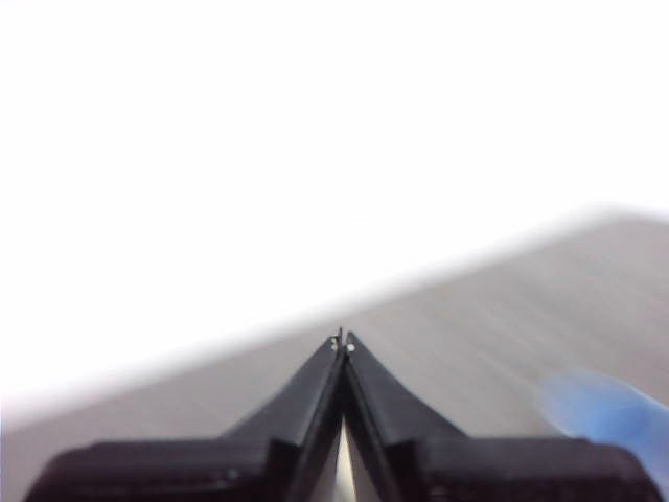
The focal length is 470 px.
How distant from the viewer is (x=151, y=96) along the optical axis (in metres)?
0.629

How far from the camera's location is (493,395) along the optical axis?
1.849 feet

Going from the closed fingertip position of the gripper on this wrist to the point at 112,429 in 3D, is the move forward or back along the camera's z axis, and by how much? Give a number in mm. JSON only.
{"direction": "forward", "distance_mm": 470}

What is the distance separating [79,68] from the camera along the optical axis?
0.584 metres

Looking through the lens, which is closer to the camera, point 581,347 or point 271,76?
point 581,347

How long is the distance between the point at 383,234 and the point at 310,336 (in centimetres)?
22.7

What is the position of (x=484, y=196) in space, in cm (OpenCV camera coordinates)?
(27.4, -10.8, 91.9)

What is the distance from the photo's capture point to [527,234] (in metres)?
0.994

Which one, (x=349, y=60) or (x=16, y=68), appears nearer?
(x=16, y=68)

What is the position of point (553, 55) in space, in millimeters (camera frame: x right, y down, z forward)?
(389, -362, 881)

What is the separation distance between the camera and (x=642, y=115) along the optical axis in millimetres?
1010

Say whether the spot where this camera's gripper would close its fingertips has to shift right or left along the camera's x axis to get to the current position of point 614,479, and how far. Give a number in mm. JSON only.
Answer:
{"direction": "right", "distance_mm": 30}

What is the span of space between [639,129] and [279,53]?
794 mm

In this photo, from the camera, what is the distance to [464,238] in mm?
931

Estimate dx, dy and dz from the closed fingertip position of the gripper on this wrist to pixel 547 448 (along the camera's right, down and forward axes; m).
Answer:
(0.024, -0.004, -0.077)

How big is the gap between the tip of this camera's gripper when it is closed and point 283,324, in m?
0.677

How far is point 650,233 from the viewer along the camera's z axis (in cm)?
92.1

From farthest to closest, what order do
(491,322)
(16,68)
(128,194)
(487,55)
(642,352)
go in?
(487,55) → (491,322) → (128,194) → (642,352) → (16,68)

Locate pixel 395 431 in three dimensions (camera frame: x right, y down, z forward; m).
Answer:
(0.009, 0.030, 0.080)

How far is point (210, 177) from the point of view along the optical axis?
27.24 inches

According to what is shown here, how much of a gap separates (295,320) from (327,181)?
240 mm

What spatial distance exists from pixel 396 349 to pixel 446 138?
396 millimetres

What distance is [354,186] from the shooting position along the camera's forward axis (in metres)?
0.798

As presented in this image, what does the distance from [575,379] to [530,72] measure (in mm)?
571

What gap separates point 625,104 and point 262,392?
92.4 centimetres

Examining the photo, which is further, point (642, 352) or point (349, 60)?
point (349, 60)

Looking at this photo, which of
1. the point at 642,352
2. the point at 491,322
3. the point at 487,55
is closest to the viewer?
the point at 642,352
